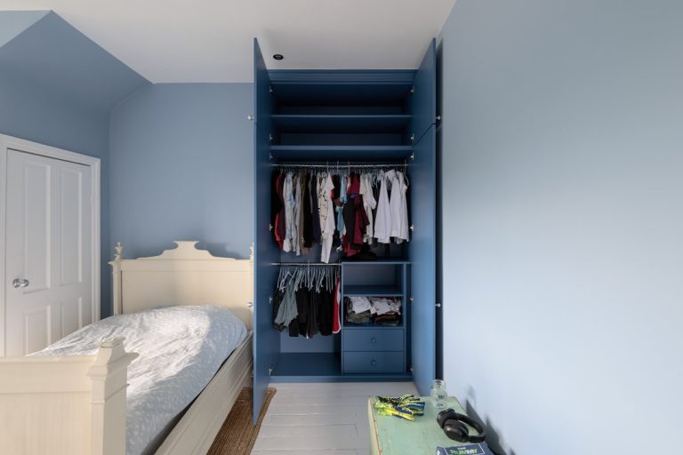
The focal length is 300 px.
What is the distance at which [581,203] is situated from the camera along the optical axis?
0.81 meters

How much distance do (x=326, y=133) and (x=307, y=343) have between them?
6.60 ft

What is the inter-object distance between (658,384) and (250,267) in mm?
2461

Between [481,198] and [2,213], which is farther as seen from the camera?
[2,213]

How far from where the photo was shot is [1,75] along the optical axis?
191cm

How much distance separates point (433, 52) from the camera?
190 cm

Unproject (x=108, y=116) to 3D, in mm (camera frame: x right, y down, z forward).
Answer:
(-2120, -1009, 2748)

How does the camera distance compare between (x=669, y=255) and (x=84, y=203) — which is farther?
(x=84, y=203)

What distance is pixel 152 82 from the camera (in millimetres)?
2707

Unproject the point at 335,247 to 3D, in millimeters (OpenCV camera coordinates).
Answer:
(-54, 186, 2803)

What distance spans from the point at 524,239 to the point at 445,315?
3.10 ft

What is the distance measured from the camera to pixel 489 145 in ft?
4.29

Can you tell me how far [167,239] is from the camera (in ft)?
9.00

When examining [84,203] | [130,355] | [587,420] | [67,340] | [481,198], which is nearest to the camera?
[587,420]

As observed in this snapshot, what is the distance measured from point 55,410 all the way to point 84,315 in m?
1.95

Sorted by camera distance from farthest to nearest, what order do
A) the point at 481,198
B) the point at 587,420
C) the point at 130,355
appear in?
1. the point at 481,198
2. the point at 130,355
3. the point at 587,420

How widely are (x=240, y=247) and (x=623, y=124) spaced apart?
2.61 metres

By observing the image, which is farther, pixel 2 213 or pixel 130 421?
pixel 2 213

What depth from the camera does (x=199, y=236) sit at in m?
2.74

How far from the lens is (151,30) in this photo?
1.98 metres

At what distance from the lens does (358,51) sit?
86.4 inches

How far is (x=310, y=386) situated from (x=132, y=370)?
1324mm

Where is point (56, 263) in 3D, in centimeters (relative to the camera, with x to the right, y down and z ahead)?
(-217, 27, 229)
